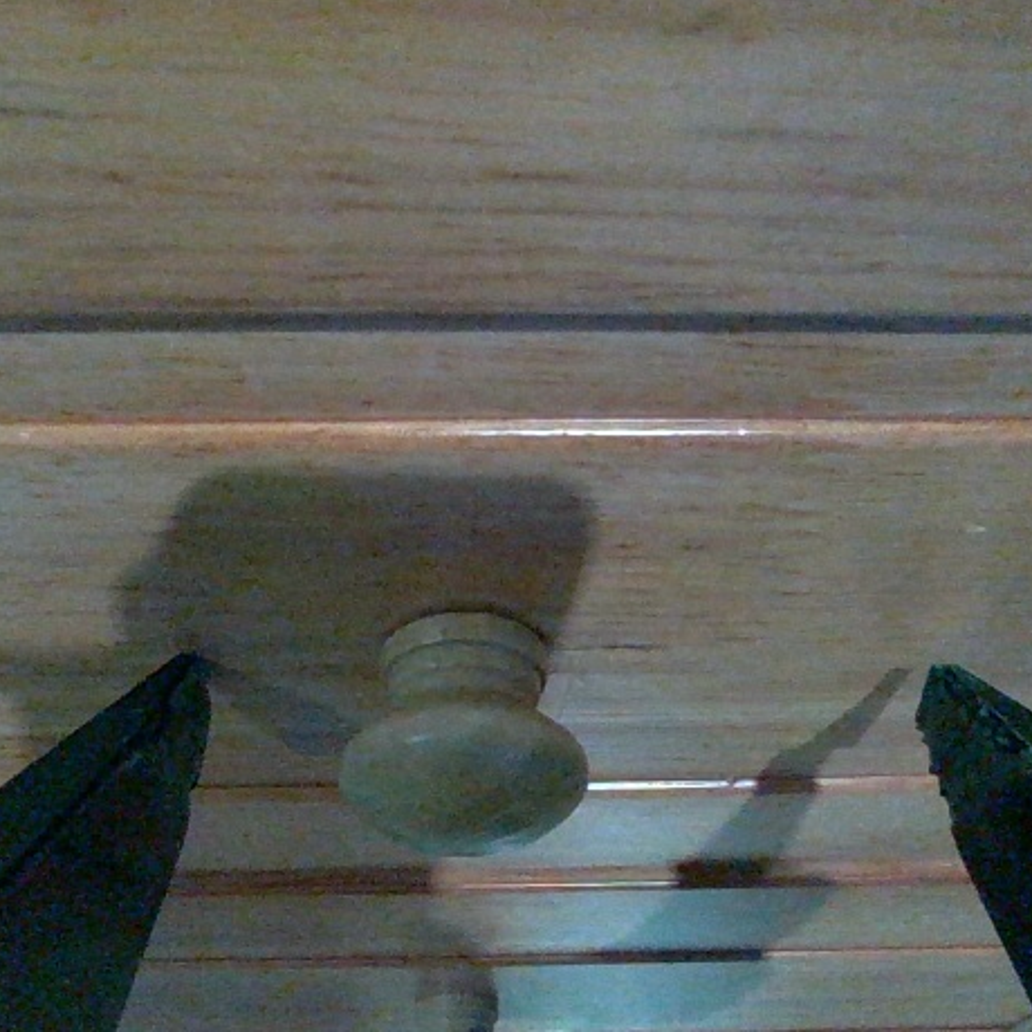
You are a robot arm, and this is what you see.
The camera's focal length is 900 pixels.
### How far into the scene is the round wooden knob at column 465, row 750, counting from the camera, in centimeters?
around 8.1cm

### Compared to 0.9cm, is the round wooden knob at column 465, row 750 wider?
yep

